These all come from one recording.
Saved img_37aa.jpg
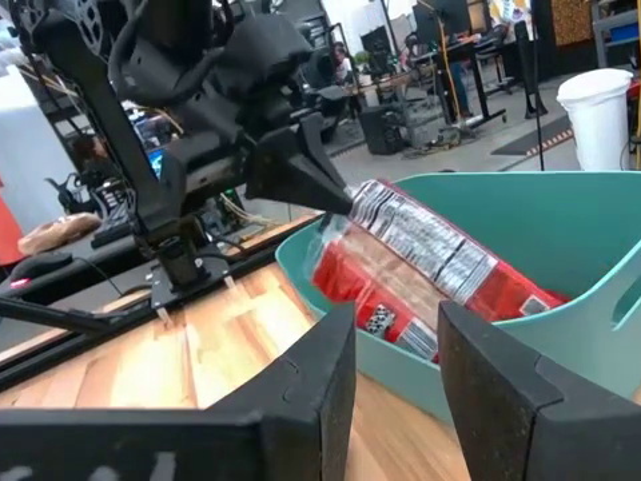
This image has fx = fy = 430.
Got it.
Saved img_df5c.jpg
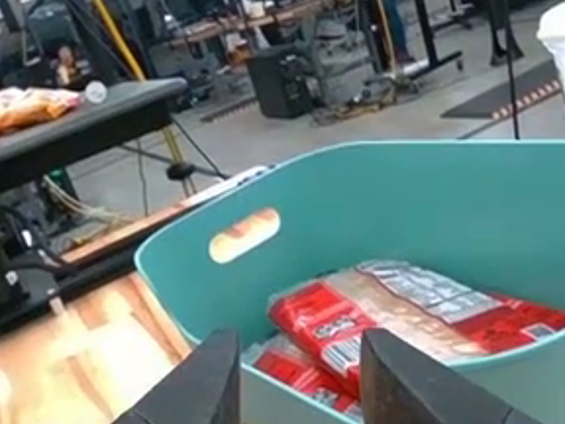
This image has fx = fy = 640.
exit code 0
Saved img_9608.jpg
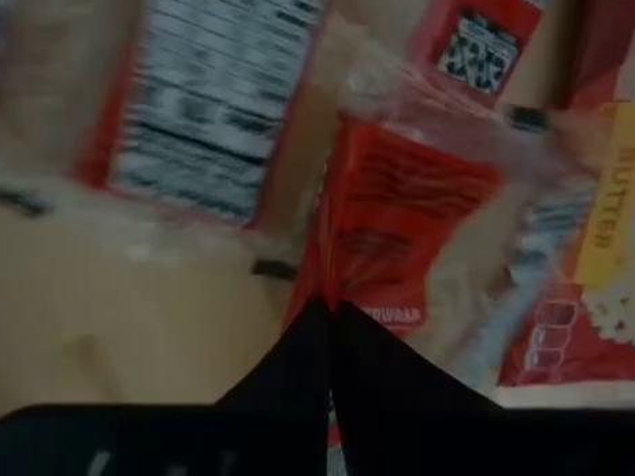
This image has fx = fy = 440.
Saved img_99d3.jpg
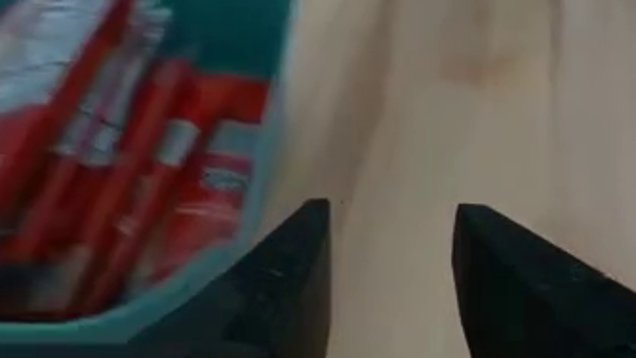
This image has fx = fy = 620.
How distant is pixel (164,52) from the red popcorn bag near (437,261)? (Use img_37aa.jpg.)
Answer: 245 millimeters
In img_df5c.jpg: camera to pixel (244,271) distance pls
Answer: 449 millimeters
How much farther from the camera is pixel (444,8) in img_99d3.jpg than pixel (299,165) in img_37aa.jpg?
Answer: 175 millimeters
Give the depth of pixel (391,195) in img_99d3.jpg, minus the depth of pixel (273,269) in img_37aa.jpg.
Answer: -323 millimeters
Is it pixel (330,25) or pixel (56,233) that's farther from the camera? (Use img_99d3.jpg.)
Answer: pixel (330,25)
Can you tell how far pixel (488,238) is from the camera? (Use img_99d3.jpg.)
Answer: 88 millimeters
